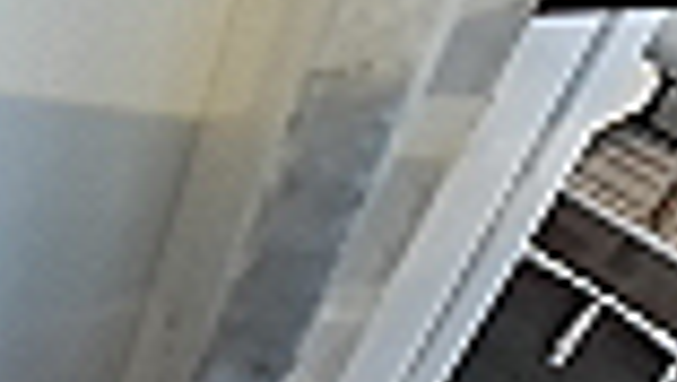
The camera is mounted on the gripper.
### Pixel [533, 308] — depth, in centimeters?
204.1 centimeters.

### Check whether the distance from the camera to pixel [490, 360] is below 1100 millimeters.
No.

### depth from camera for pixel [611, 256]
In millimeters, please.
2379 millimeters.

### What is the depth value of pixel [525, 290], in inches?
81.8 inches.

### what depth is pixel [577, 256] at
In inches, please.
90.7 inches.

